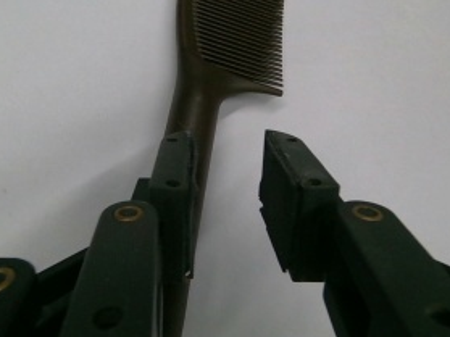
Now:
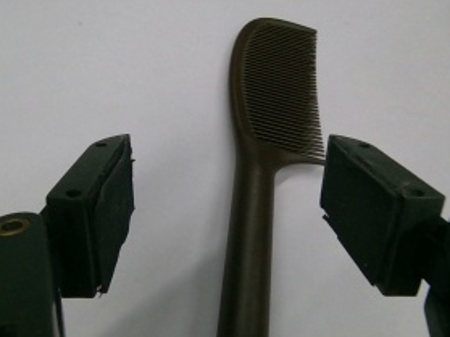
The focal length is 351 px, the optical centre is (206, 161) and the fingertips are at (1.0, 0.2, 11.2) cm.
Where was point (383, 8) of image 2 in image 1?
out of view
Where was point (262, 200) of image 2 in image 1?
[200, 132]
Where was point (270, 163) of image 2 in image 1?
[215, 90]
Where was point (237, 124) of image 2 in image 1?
[182, 41]
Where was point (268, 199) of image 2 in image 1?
[208, 131]
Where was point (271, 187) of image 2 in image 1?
[214, 118]
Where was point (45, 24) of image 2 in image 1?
out of view
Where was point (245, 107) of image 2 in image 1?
[194, 22]
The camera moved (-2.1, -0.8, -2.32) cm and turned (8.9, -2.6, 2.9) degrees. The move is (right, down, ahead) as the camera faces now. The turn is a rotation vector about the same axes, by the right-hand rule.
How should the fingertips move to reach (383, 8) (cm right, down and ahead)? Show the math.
In image 1: out of view, so can't triangulate
Depth ≈ 24.9 cm
Right of the camera = (x - centre x) * depth / focal length = (383 - 206) * 24.9 / 351 = 12.6 cm
Down from the camera = (y - centre y) * depth / focal length = (8 - 161) * 24.9 / 351 = -10.9 cm
Offset = (right, down, depth) - fingertips = (12.6, -10.9, 24.9) - (1.0, 0.2, 11.2) = (11.6, -11.1, 13.7) cm
Between the fingers? no
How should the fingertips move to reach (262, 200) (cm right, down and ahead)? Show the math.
In image 1: (200, 132)
Lens distortion: small
Without the rotation = (200, 132) rotated by (-8.9, 2.6, -2.9) degrees = (216, 187)
Shift in x = 216 - 262 = -46 px
Pixels from centre = 216 - 206 = 10 px
Depth = (focal length * move right - pixels from centre * move ahead) / shift = (351 * (-2.1) - 10 * (-2.32)) / (-46) = (-737.1 - (-23.2)) / (-46) = -713.9 / (-46) = 15.5 cm
Right of the camera = (x - centre x) * depth / focal length = (262 - 206) * 15.5 / 351 = 2.5 cm
Down from the camera = (y - centre y) * depth / focal length = (200 - 161) * 15.5 / 351 = 1.7 cm
Offset = (right, down, depth) - fingertips = (2.5, 1.7, 15.5) - (1.0, 0.2, 11.2) = (1.5, 1.5, 4.3) cm
Between the fingers? no
